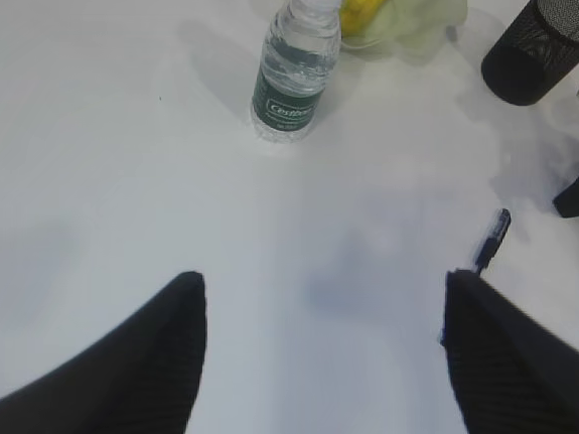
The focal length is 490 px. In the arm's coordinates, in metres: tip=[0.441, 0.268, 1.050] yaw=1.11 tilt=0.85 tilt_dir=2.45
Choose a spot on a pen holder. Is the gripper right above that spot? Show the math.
Pen holder: pixel (545, 40)
Where the gripper would land: (223, 381)
Error right in the image ≈ 0.270 m
Error up in the image ≈ 0.307 m
Image right, in the arm's axes = (cos(yaw), sin(yaw)) = (cos(1.11), sin(1.11)) = (0.445, 0.896)
Image up, in the arm's axes = (-sin(yaw), cos(yaw)) = (-0.896, 0.445)
Move = error right * image right + error up * image up = 0.270 * (0.445, 0.896) + 0.307 * (-0.896, 0.445) = (-0.155, 0.379) m
Goal = tip + move = (0.441, 0.268) + (-0.155, 0.379) = (0.286, 0.647) m
Distance to move = sqrt((-0.155)^2 + 0.379^2) = 0.409 m
Lined up (within 0.02 m)? 0.409 >= 0.02, so no
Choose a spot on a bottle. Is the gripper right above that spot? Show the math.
Bottle: pixel (295, 55)
Where the gripper would land: (223, 381)
Error right in the image ≈ 0.022 m
Error up in the image ≈ 0.215 m
Image right, in the arm's axes = (cos(yaw), sin(yaw)) = (cos(1.11), sin(1.11)) = (0.445, 0.896)
Image up, in the arm's axes = (-sin(yaw), cos(yaw)) = (-0.896, 0.445)
Move = error right * image right + error up * image up = 0.022 * (0.445, 0.896) + 0.215 * (-0.896, 0.445) = (-0.183, 0.115) m
Goal = tip + move = (0.441, 0.268) + (-0.183, 0.115) = (0.258, 0.383) m
Distance to move = sqrt((-0.183)^2 + 0.115^2) = 0.216 m
Lined up (within 0.02 m)? 0.216 >= 0.02, so no
